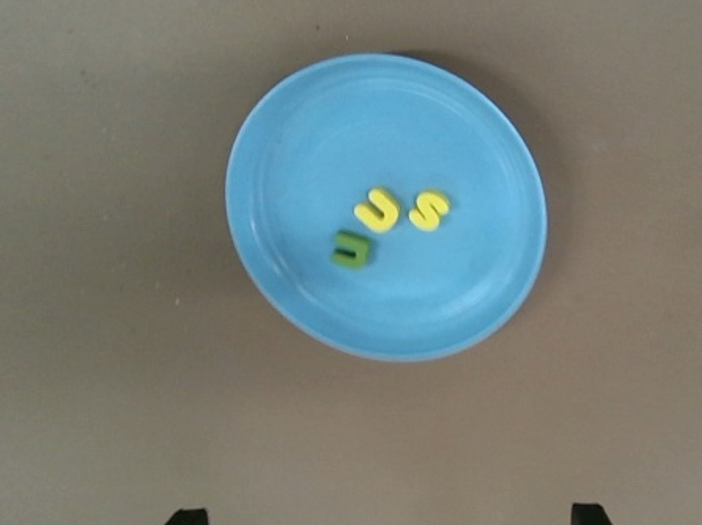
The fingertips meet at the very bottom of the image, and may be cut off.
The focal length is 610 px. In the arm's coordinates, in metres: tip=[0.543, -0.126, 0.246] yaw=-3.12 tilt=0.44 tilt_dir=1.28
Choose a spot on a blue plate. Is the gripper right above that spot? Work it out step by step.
Blue plate: pixel (353, 124)
Spot straight below the gripper: (471, 198)
Gap right in the image: about -0.071 m
Gap up in the image: about 0.045 m
Image right, in the arm's axes = (cos(yaw), sin(yaw)) = (cos(-3.12), sin(-3.12)) = (-1.000, -0.022)
Image up, in the arm's axes = (-sin(yaw), cos(yaw)) = (0.022, -1.000)
Move = gap right * image right + gap up * image up = -0.071 * (-1.000, -0.022) + 0.045 * (0.022, -1.000) = (0.072, -0.043) m
New position = tip + move = (0.543, -0.126) + (0.072, -0.043) = (0.615, -0.169) m
Distance to move = sqrt(0.072^2 + (-0.043)^2) = 0.084 m
Lined up (within 0.02 m)? 0.084 >= 0.02, so no
